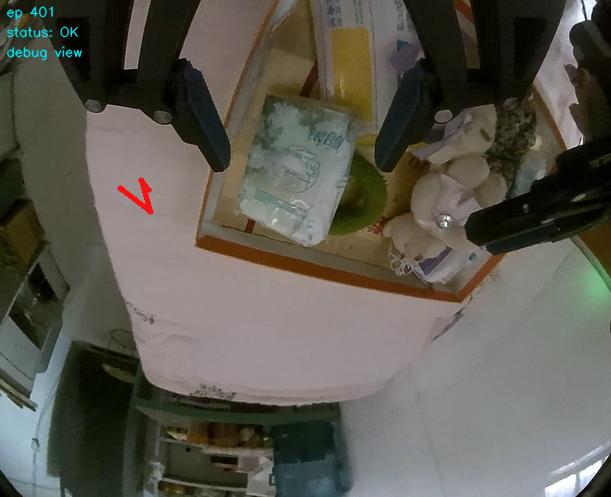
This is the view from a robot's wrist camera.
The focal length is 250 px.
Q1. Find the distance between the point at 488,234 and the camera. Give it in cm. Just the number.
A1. 11

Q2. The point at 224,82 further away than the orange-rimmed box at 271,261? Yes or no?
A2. no

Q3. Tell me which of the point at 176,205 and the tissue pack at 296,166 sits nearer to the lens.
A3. tissue pack at 296,166

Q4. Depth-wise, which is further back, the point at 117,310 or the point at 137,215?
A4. point at 117,310

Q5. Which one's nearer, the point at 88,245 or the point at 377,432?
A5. point at 377,432

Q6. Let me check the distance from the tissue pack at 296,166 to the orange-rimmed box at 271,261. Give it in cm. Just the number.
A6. 8

